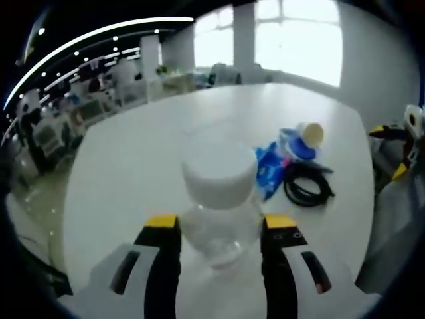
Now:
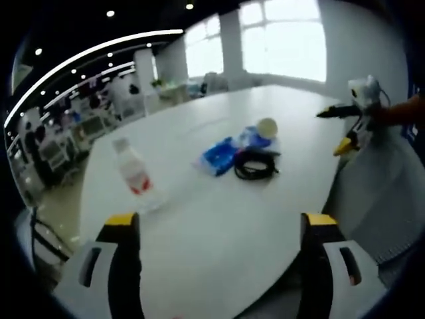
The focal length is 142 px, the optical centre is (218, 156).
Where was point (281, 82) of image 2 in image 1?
[292, 81]
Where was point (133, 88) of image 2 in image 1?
[136, 74]
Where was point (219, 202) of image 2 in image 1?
hidden
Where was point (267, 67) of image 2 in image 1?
[280, 64]
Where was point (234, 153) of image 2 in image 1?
[280, 164]
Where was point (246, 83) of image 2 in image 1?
[257, 78]
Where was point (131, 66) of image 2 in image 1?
[136, 52]
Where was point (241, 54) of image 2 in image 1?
[253, 48]
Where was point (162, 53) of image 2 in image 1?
[169, 41]
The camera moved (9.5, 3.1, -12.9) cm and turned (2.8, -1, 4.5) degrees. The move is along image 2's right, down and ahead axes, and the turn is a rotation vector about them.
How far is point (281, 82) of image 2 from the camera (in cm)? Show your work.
Same point in image 1: (292, 81)
Lens distortion: too large to triangulate
Depth by eye ~ 220.1 cm
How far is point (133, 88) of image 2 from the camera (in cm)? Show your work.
Same point in image 1: (136, 74)
Lens distortion: too large to triangulate
Depth by eye ~ 447.8 cm
